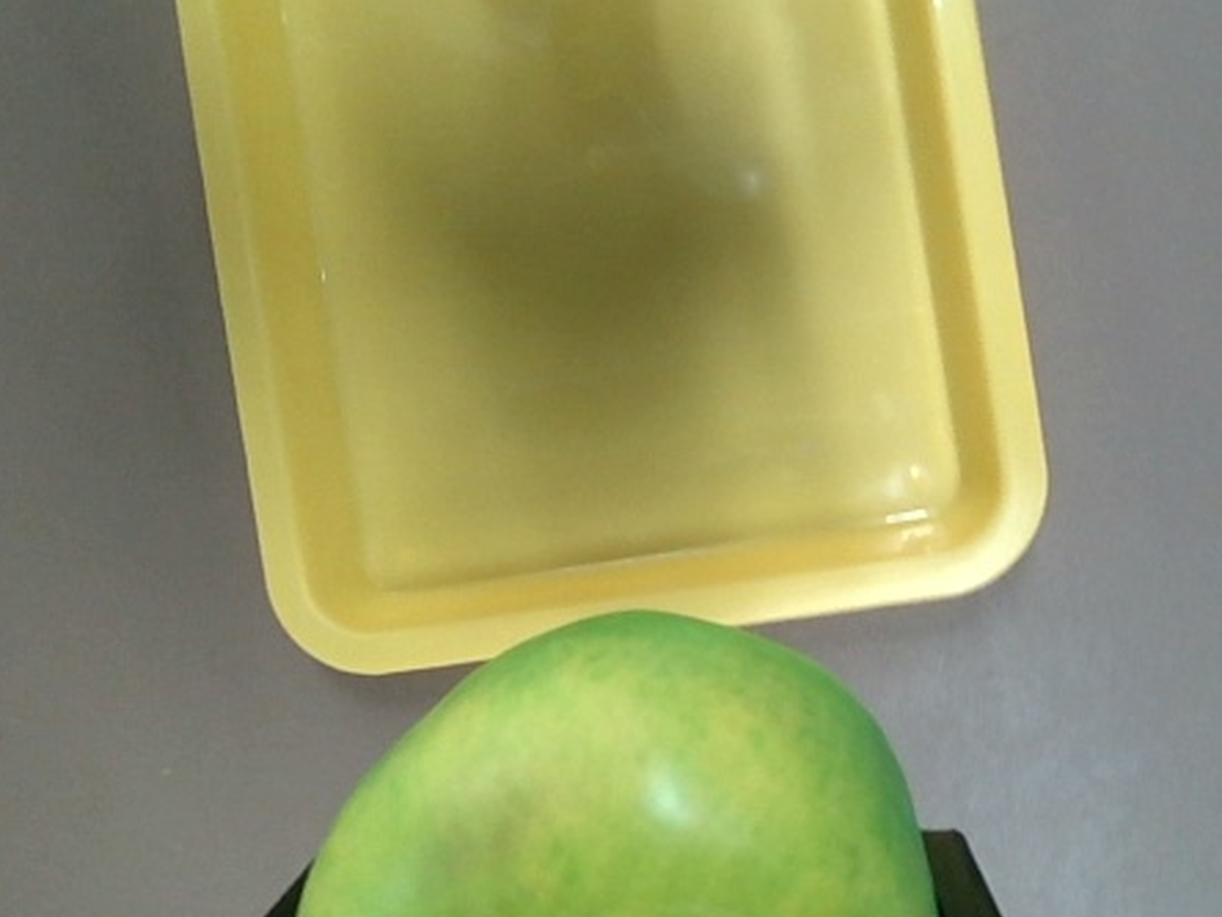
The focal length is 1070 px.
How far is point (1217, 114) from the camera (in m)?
0.356
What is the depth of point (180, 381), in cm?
39.9
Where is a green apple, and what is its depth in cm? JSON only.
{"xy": [620, 899], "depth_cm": 11.2}
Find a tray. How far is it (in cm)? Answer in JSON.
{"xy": [615, 260], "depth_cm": 37.5}
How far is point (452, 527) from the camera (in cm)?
38.3
